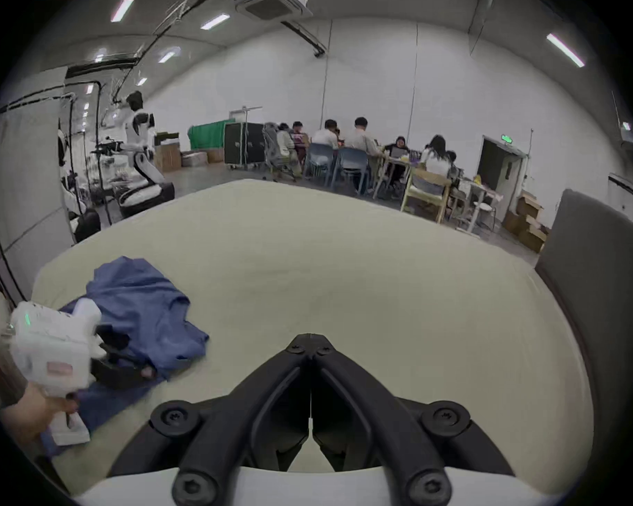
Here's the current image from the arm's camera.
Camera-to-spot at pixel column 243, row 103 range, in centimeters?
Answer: 584
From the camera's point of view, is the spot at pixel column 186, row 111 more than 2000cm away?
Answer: No.
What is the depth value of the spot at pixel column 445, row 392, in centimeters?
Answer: 21
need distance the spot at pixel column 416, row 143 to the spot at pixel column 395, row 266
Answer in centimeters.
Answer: 546
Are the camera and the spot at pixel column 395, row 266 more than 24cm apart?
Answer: Yes.
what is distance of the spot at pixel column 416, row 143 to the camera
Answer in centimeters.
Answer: 435
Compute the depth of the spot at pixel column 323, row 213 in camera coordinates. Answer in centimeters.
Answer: 82
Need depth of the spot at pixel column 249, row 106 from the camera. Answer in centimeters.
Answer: 582
